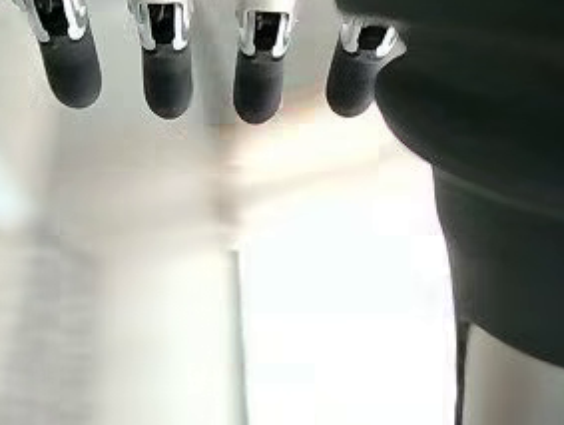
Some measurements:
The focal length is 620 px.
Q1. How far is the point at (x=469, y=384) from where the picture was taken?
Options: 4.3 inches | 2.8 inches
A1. 2.8 inches

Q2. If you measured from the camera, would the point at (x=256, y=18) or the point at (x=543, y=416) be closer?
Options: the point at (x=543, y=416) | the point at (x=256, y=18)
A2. the point at (x=543, y=416)

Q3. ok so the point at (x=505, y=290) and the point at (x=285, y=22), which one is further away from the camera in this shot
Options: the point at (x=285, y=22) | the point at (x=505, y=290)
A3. the point at (x=285, y=22)

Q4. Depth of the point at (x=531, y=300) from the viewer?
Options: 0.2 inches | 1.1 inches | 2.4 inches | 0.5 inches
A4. 2.4 inches

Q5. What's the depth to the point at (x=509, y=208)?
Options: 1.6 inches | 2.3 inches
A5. 2.3 inches

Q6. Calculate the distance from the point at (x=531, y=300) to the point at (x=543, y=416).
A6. 0.5 inches

